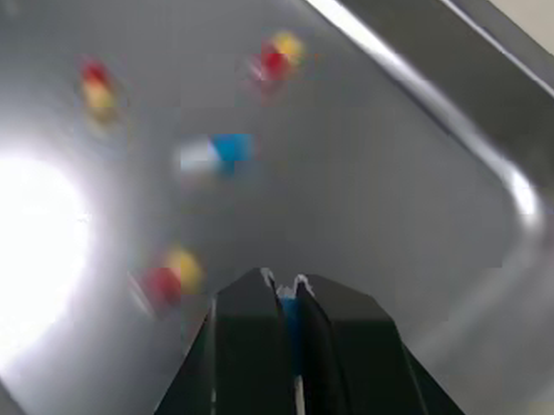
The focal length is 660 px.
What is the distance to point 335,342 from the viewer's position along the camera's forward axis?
7.6 cm

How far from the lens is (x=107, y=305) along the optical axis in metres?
0.18

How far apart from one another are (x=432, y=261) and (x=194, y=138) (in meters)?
0.08

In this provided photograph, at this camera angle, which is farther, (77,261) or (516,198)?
(516,198)

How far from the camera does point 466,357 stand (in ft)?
0.60

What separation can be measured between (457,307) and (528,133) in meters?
0.06

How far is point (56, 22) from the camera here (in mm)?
217

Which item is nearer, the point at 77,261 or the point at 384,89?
the point at 77,261

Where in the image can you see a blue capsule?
(288, 318)

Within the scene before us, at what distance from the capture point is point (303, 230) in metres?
0.20

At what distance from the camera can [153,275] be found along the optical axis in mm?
184

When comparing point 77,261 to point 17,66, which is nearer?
point 77,261

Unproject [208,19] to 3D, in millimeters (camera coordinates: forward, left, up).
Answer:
(228, 24, 65)

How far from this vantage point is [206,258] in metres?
0.19

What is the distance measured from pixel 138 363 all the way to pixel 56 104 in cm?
8.7

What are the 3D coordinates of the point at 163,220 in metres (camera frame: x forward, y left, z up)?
(0.192, 0.034, -0.004)

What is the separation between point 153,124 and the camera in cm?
20.5
